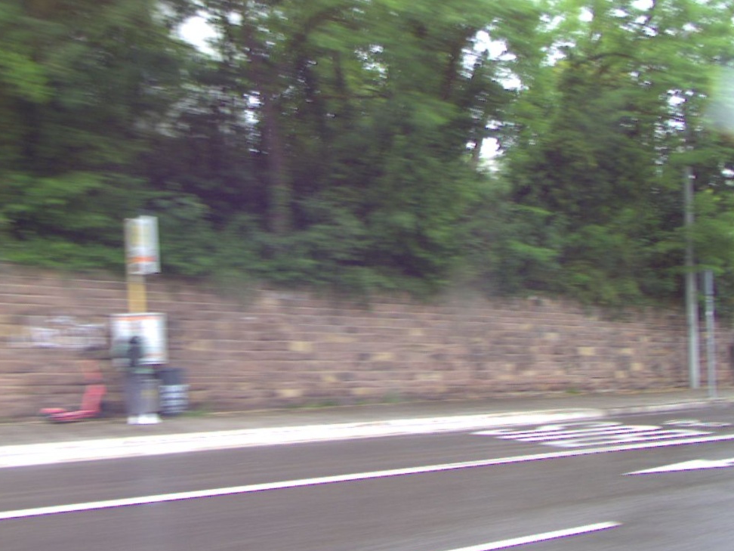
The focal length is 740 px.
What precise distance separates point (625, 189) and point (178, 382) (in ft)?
43.4

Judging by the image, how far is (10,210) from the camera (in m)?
12.4

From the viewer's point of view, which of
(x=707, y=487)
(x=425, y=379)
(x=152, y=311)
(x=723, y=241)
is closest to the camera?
(x=707, y=487)

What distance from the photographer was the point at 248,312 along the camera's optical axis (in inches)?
577

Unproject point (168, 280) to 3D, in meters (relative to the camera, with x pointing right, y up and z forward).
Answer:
(-3.72, -0.07, 13.53)

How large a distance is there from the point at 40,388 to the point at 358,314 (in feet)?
23.3

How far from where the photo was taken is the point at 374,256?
17151 millimetres

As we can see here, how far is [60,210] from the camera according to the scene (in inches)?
491

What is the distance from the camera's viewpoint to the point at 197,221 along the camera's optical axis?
14.1 m

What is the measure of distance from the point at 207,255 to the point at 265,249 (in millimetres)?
2161

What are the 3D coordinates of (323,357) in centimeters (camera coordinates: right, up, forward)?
(-94, -165, 1574)

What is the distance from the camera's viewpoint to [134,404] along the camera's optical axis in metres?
12.1

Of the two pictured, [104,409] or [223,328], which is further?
[223,328]

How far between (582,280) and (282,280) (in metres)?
9.80

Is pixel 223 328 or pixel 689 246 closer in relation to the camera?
pixel 223 328

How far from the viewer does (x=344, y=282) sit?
16.2m

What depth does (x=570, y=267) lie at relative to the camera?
20.9 m

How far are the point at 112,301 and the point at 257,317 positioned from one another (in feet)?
10.1

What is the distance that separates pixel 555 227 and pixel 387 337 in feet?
28.0

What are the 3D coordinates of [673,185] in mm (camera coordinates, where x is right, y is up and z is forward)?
(9142, 2562, 24864)

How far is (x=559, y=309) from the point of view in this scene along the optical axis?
20950 millimetres

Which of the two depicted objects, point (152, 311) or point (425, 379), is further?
point (425, 379)

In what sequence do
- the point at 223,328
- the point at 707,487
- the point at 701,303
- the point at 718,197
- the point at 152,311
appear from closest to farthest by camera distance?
the point at 707,487 → the point at 152,311 → the point at 223,328 → the point at 701,303 → the point at 718,197
